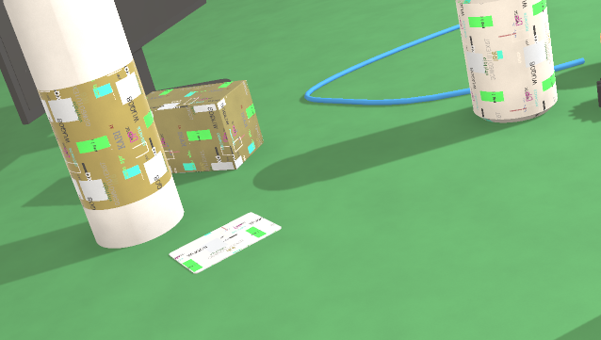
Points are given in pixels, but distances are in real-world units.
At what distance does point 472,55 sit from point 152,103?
34.3cm

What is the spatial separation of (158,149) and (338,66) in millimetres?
439

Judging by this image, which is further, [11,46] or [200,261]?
[11,46]

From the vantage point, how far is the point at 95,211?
25.94 inches

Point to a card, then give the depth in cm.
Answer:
(223, 242), 62.7 cm

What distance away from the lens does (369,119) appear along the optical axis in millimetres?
820

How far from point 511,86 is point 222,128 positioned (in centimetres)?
28.4

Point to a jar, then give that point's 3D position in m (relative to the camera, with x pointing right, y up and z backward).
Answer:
(506, 40), at (0.185, 0.117, -0.679)

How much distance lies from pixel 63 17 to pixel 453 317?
0.38 meters

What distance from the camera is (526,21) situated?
2.209ft

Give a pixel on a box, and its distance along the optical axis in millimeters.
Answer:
(206, 126), 766 millimeters

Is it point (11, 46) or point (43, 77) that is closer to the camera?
point (43, 77)

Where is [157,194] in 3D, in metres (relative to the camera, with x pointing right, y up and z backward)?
(-0.129, -0.022, -0.665)

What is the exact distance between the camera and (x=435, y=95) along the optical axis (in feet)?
2.69

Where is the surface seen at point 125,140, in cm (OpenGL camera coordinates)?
(-15.1, 2.5, -63.6)

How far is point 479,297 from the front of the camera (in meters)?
0.47

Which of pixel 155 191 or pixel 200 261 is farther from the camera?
pixel 155 191

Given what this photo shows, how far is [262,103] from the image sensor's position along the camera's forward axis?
975 mm

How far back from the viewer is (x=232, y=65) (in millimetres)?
1211

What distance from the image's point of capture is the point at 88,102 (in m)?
0.61
